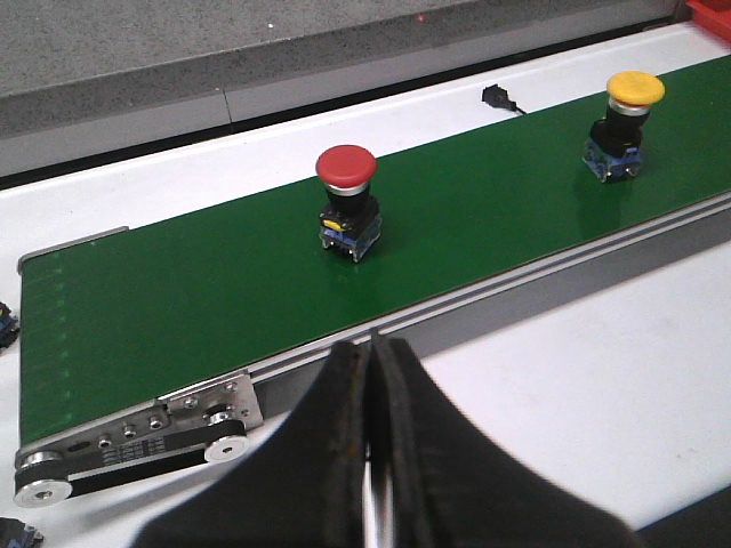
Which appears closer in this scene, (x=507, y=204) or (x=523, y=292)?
(x=507, y=204)

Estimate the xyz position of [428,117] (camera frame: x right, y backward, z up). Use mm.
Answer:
(69, -617, 145)

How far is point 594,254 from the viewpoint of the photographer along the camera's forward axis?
40.5cm

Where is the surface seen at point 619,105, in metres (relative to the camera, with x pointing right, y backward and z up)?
(0.172, -0.383, 0.097)

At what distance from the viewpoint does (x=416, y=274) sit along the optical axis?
1.243 feet

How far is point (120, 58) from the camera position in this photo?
0.535 m

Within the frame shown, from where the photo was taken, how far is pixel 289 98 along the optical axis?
1.997 ft

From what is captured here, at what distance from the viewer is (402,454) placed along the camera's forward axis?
76 millimetres

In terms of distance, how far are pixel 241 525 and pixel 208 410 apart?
0.308 m

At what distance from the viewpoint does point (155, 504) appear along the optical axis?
354 mm

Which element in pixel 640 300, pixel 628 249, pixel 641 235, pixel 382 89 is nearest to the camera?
pixel 641 235

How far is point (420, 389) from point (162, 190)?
20.05 inches

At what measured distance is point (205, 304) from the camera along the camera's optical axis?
371 mm

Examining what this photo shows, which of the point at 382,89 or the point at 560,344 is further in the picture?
the point at 382,89

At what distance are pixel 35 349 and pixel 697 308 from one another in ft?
1.533

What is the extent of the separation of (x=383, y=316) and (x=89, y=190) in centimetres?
35.7

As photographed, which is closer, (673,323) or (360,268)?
(360,268)

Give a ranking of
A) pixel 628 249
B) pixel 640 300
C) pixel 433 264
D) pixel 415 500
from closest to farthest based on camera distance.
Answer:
pixel 415 500, pixel 433 264, pixel 640 300, pixel 628 249

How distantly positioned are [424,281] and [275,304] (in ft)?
0.327

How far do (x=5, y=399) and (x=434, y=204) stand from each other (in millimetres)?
344

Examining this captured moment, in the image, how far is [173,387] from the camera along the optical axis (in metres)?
0.330

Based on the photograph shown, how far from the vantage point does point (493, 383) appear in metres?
0.399

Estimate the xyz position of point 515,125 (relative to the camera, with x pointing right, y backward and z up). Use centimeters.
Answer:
(12.9, -48.6, 10.7)
